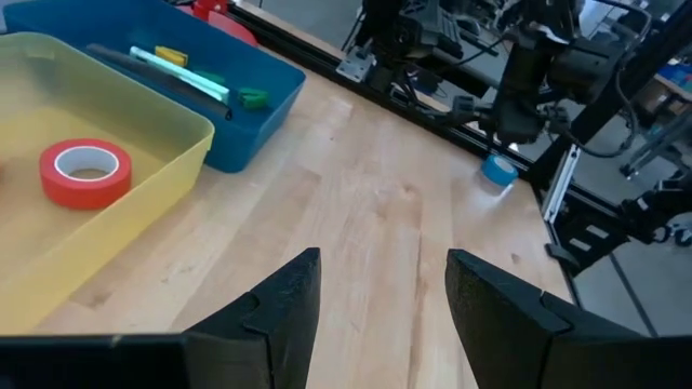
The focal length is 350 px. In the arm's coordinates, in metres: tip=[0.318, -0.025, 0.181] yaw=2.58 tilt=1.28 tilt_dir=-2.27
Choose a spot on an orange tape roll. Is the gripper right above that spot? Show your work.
Orange tape roll: at (72, 156)
Where the gripper would land: below the image
Gap right in the image ≈ -0.190 m
Gap up in the image ≈ 0.170 m
Image right, in the arm's axes = (cos(yaw), sin(yaw)) = (cos(2.58), sin(2.58)) = (-0.846, 0.533)
Image up, in the arm's axes = (-sin(yaw), cos(yaw)) = (-0.533, -0.846)
Move = gap right · image right + gap up · image up = -0.190 · (-0.846, 0.533) + 0.170 · (-0.533, -0.846) = (0.070, -0.245) m
Target = tip + move = (0.318, -0.025) + (0.070, -0.245) = (0.388, -0.270) m
Length of the move = √(0.070² + (-0.245)²) = 0.255 m
Lined up (within 0.02 m)? 0.255 ≥ 0.02, so no
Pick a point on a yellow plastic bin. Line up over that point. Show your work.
Yellow plastic bin: at (68, 98)
Where the gripper would land: below the image
Gap right in the image ≈ -0.241 m
Gap up in the image ≈ 0.253 m
Image right, in the arm's axes = (cos(yaw), sin(yaw)) = (cos(2.58), sin(2.58)) = (-0.846, 0.533)
Image up, in the arm's axes = (-sin(yaw), cos(yaw)) = (-0.533, -0.846)
Move = gap right · image right + gap up · image up = -0.241 · (-0.846, 0.533) + 0.253 · (-0.533, -0.846) = (0.069, -0.342) m
Target = tip + move = (0.318, -0.025) + (0.069, -0.342) = (0.387, -0.367) m
Length of the move = √(0.069² + (-0.342)²) = 0.349 m
Already lined up (within 0.02 m)? 0.349 ≥ 0.02, so no
